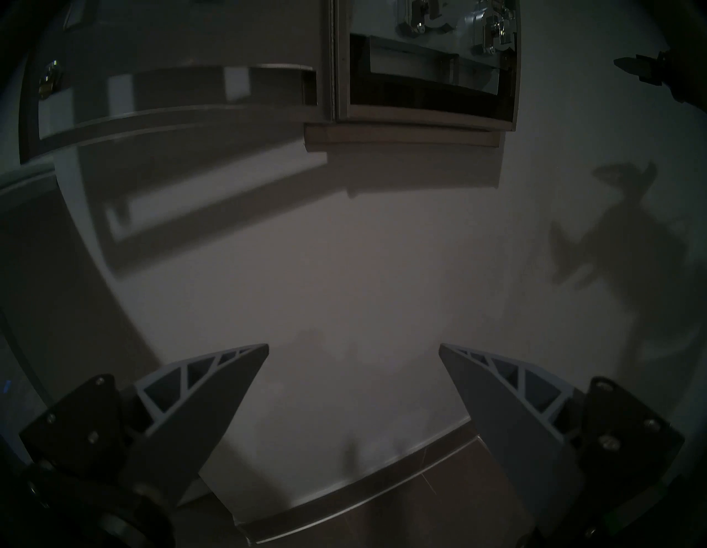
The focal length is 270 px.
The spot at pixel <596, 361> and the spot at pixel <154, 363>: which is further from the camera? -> The spot at pixel <596, 361>.
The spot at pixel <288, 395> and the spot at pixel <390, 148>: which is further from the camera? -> The spot at pixel <288, 395>.
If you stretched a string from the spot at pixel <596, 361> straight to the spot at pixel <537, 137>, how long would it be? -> 52.6cm.
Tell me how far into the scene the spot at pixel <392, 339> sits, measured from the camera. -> 52.3cm.
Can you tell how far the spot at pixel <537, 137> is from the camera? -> 47.8cm.
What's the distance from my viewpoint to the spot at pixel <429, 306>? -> 53.2cm.
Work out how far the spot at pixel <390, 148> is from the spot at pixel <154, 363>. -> 44.6cm.
